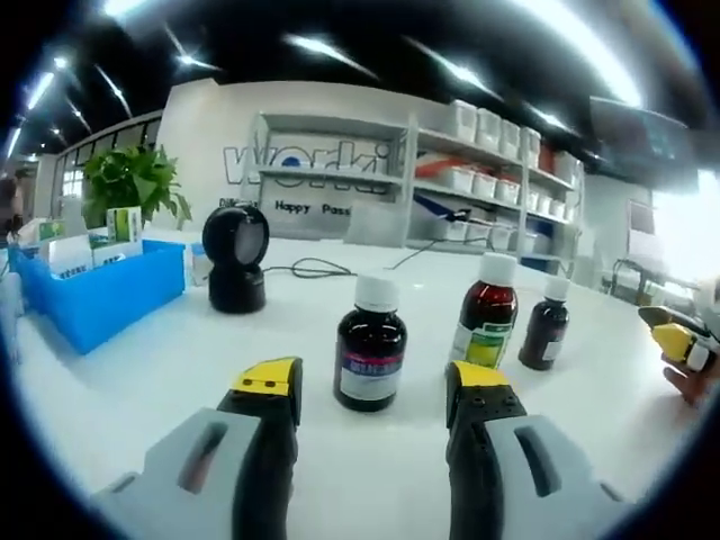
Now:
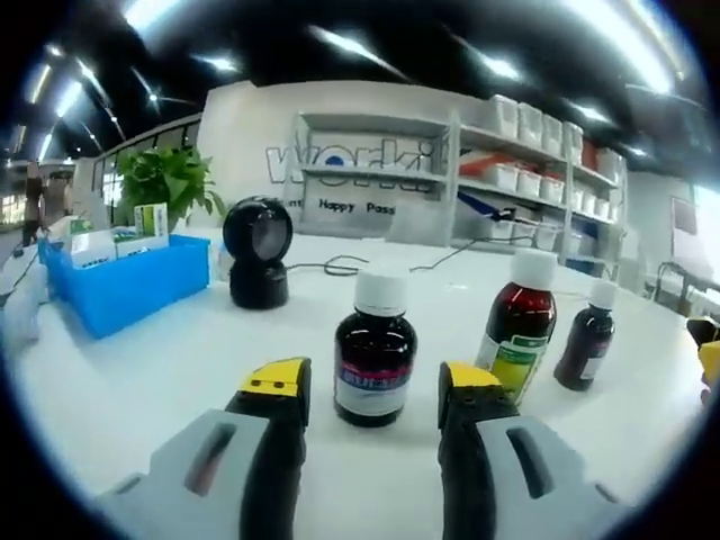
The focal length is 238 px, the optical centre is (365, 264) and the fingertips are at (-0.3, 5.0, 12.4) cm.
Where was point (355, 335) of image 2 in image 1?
[356, 330]
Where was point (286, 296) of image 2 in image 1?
[263, 300]
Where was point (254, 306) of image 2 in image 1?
[235, 311]
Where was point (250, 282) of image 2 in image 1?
[231, 288]
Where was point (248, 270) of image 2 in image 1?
[228, 275]
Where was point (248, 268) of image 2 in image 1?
[228, 273]
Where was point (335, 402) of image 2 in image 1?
[337, 389]
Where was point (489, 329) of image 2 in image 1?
[463, 319]
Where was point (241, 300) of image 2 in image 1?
[220, 305]
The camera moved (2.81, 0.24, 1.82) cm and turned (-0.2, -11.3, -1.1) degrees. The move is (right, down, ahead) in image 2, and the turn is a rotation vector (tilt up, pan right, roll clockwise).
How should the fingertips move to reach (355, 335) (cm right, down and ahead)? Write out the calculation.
Match in image 1: (356, 330)
Lens distortion: small
Without the rotation = (356, 330) rotated by (0.2, 11.3, 1.1) degrees = (402, 330)
Shift in x = 402 - 355 = 47 px
Pixels from centre = 402 - 365 = 37 px
Depth = (focal length × move right - pixels from centre × move ahead) / shift = (238 × 2.81 - 37 × 1.82) / 47 = (668.78 - 67.34) / 47 = 601.44 / 47 = 12.8 cm
Right of the camera ≈ -0.6 cm
Down from the camera ≈ 4.0 cm
From the fingertips = (right, down, depth) - fingertips = (-0.6, 4.0, 12.8) - (-0.3, 5.0, 12.4) = (-0.3, -1.0, 0.4) cm
Between the fingers? maybe
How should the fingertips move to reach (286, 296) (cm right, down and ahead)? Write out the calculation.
Match in image 1: (263, 300)
Lens distortion: too large to triangulate
Estimated depth ≈ 29.8 cm
Right of the camera ≈ -10.4 cm
Down from the camera ≈ 4.2 cm
From the fingertips = (right, down, depth) - fingertips = (-10.4, 4.2, 29.8) - (-0.3, 5.0, 12.4) = (-10.1, -0.8, 17.4) cm
Between the fingers? no
